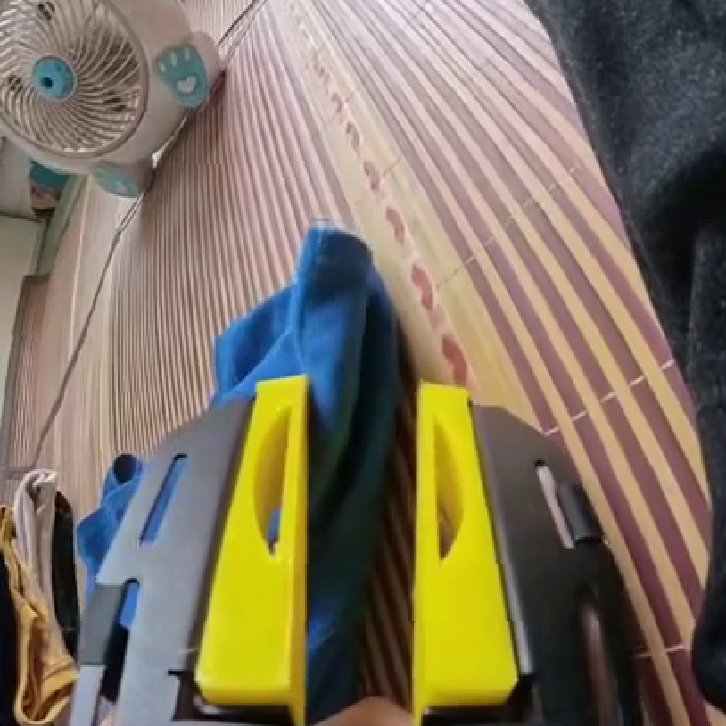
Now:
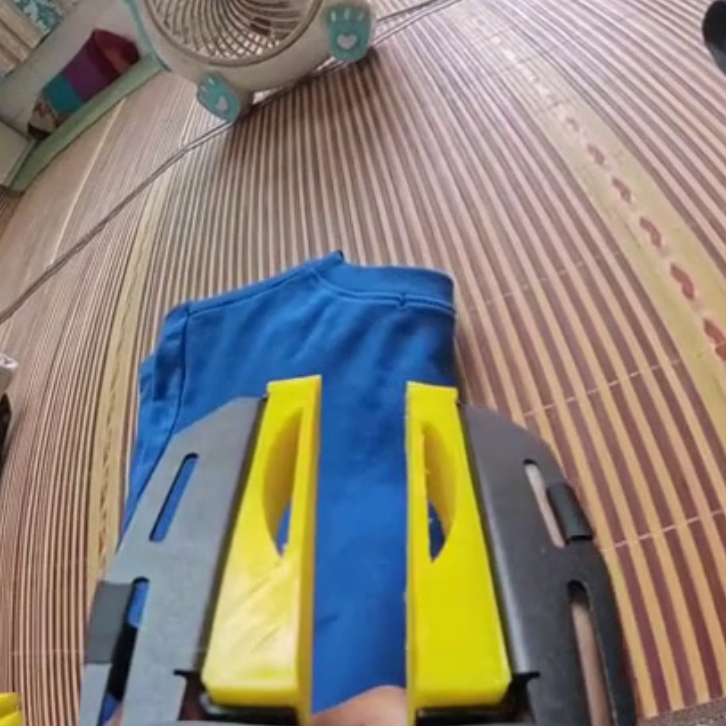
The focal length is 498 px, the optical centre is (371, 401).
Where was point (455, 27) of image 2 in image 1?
[274, 19]
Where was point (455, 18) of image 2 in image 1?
[276, 6]
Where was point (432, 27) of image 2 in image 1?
[259, 25]
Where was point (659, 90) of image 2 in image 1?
[434, 37]
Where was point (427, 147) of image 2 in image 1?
[247, 205]
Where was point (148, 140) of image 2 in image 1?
[105, 215]
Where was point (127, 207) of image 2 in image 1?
[98, 299]
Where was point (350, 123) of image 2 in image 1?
[205, 183]
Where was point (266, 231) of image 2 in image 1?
[163, 329]
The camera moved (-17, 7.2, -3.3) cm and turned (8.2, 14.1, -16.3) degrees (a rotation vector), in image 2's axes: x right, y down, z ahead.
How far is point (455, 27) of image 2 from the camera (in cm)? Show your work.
Same point in image 1: (274, 19)
Lens distortion: too large to triangulate
Estimated depth: about 41.7 cm
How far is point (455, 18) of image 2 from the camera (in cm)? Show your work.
Same point in image 1: (276, 6)
Lens distortion: too large to triangulate
Estimated depth: about 42.6 cm
